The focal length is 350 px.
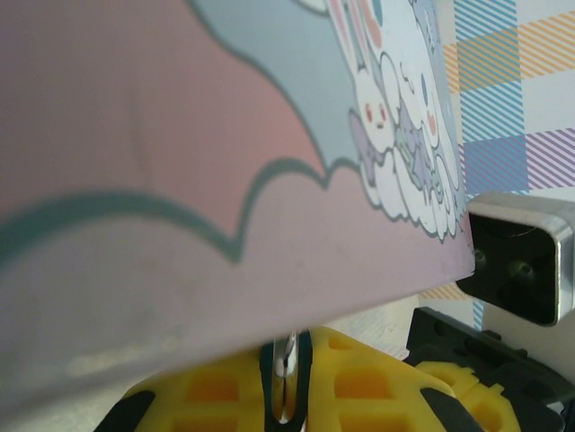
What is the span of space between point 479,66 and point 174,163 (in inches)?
27.27

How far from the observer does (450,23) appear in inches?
24.04

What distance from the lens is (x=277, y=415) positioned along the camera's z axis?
2.70 inches

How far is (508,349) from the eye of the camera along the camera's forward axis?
0.147 m

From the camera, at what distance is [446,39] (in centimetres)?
61.4

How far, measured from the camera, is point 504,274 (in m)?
0.135

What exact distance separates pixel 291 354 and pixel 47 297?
4.9 cm

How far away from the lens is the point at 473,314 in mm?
575

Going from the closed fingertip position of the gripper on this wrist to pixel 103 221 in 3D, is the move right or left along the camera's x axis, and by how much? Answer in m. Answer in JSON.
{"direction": "left", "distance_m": 0.018}

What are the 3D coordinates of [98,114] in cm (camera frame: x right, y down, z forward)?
(-1.9, -1.0, 3.6)

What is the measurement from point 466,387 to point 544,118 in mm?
577

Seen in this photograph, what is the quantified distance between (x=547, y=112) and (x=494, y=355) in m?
0.554

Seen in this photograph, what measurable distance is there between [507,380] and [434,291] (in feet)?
1.682

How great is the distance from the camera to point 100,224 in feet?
0.113

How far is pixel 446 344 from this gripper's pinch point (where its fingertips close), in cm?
10.3

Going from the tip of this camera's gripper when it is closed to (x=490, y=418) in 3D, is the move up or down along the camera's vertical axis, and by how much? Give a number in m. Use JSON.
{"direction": "down", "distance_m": 0.033}

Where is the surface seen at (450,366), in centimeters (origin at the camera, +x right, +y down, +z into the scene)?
(6.7, 6.0, 14.0)

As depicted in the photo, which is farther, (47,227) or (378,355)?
(378,355)

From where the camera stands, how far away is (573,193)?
521mm

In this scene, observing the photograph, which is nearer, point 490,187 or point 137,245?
point 137,245

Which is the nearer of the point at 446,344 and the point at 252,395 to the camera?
the point at 252,395

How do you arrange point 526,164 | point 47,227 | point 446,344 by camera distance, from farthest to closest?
1. point 526,164
2. point 446,344
3. point 47,227

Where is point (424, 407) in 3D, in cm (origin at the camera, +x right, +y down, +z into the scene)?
(2.3, 3.1, 5.7)

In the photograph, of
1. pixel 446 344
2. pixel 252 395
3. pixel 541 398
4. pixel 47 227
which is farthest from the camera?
pixel 446 344

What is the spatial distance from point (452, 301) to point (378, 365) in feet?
1.960

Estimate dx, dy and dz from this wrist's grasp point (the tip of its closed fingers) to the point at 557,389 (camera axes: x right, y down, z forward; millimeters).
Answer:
(98, 26, 32)

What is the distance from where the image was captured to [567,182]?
525mm
